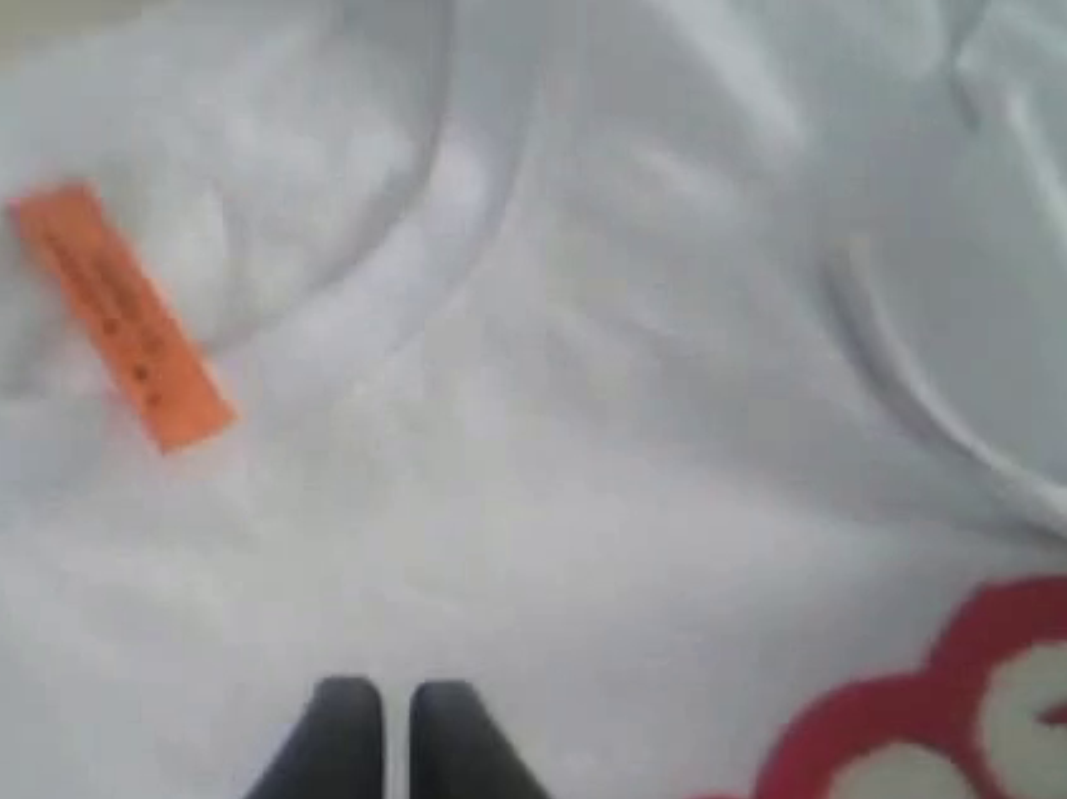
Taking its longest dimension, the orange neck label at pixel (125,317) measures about 0.05 m.
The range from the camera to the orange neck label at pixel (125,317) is 0.20 m.
